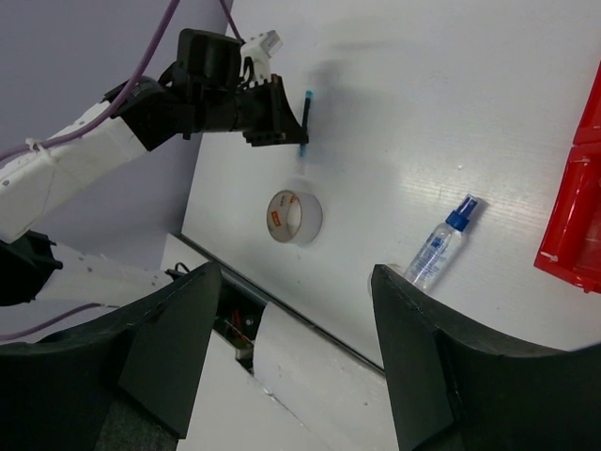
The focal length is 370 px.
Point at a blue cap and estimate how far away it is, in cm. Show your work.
Location: (457, 220)
Endpoints: (453, 227), (473, 196)
Span in pixels = √((473 − 453)² + (227 − 196)²) = 37 px
Physical span ≈ 4.0 cm
Distance from the camera = focal length × physical span ÷ span in pixels = 370 × 4.0 ÷ 37 = 40.0 cm
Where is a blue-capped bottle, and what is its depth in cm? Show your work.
Location: (439, 249)
Endpoints: (432, 232), (457, 250)
Span in pixels = √((457 − 432)² + (250 − 232)²) = 31 px
Physical span ≈ 3.6 cm
Distance from the camera = focal length × physical span ÷ span in pixels = 370 × 3.6 ÷ 31 = 43.0 cm
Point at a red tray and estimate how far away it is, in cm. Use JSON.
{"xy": [568, 256], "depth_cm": 33.2}
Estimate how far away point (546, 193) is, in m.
0.379
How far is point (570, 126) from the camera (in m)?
0.369
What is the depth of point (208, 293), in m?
0.133
